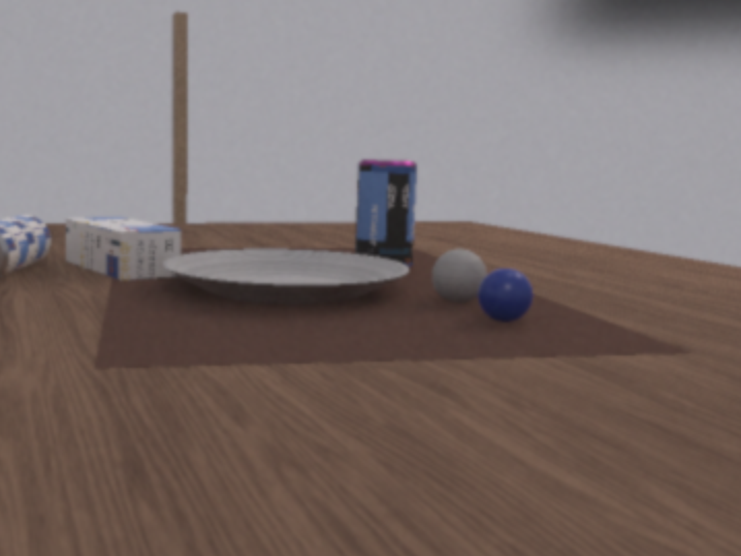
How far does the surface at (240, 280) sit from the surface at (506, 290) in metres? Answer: 0.281 meters
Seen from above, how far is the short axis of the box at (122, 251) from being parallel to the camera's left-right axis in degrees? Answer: 41°
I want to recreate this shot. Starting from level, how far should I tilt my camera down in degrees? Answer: 9°
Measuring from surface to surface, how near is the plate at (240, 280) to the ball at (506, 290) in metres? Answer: 0.078 meters
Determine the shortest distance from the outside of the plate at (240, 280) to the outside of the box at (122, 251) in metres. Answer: 0.014 meters
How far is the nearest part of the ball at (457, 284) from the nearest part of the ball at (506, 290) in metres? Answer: 0.037 meters
